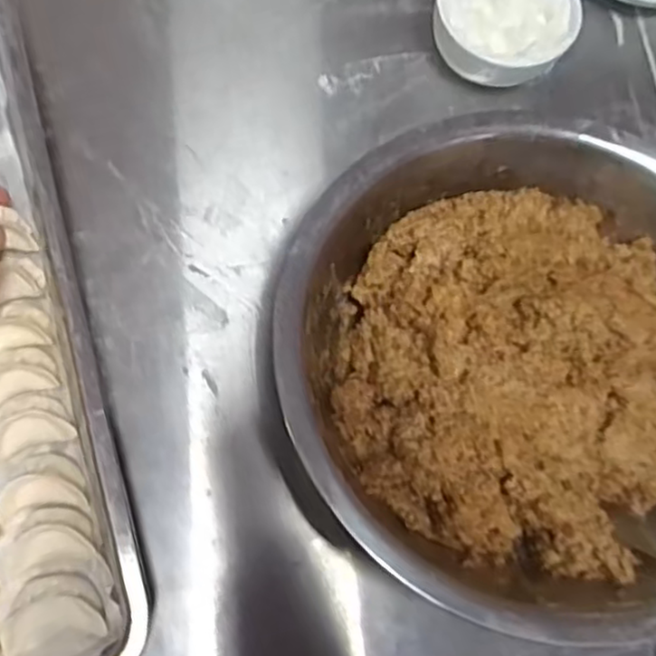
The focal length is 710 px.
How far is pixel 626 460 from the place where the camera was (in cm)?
42.8

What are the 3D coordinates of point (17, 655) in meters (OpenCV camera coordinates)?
(-0.176, 0.185, 0.387)

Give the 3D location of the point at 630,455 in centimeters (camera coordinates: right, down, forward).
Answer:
(16.6, 7.1, 42.7)

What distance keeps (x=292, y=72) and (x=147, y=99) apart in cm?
11.1

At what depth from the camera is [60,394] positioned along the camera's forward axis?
42.8 cm

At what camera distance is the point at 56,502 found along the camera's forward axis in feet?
1.334

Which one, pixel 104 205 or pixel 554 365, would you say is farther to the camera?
pixel 104 205

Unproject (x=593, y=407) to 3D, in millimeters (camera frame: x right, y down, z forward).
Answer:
(152, 46, 443)

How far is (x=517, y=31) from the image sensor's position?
20.48 inches

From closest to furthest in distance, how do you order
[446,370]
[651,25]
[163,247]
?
[446,370], [163,247], [651,25]

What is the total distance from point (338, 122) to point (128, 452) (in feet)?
0.915

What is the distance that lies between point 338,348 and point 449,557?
13.9 cm

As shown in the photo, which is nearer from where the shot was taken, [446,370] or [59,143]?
[446,370]

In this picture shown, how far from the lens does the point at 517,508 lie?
0.421 meters

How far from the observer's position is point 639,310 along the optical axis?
405 millimetres

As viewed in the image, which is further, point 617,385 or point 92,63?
point 92,63

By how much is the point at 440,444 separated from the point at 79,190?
0.294m

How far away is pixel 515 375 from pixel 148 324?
22.7 cm

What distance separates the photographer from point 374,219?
450 mm

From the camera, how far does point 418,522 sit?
1.326ft

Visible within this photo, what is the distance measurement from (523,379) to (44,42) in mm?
411

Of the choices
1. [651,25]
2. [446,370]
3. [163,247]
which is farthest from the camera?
[651,25]

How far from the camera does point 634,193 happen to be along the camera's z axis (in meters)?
0.473
